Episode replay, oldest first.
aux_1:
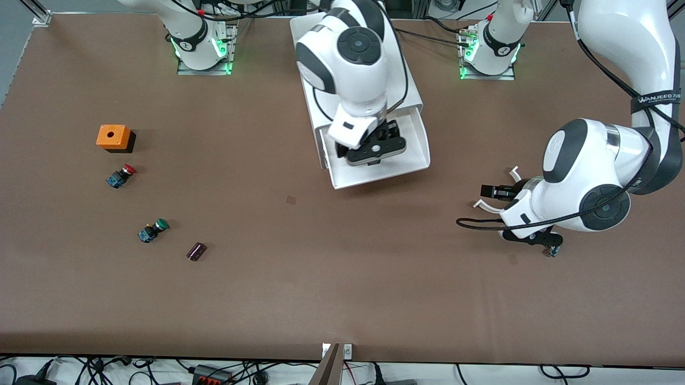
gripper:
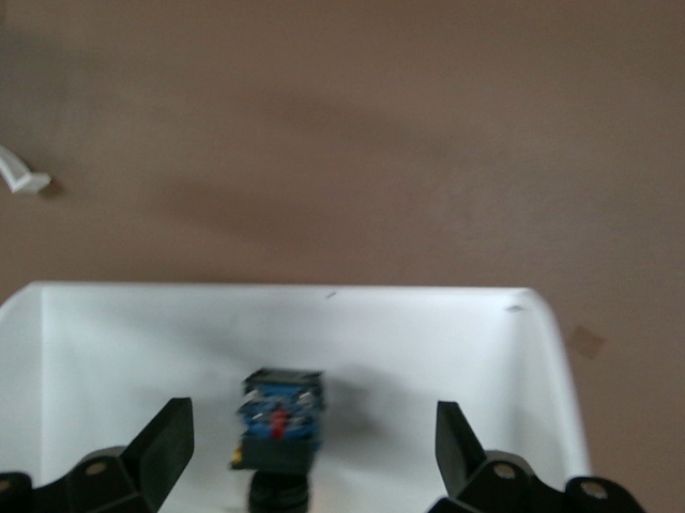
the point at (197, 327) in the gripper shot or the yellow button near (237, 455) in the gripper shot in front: yellow button near (237, 455) in the gripper shot
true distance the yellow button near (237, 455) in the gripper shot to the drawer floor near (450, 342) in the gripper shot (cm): 11.5
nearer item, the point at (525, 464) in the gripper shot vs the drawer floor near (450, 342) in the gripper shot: point at (525, 464) in the gripper shot
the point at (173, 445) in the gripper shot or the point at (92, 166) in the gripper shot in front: point at (173, 445) in the gripper shot
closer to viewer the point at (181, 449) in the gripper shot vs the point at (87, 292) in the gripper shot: point at (181, 449) in the gripper shot
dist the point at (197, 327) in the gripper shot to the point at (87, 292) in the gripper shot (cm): 6.2
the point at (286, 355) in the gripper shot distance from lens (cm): 21.5
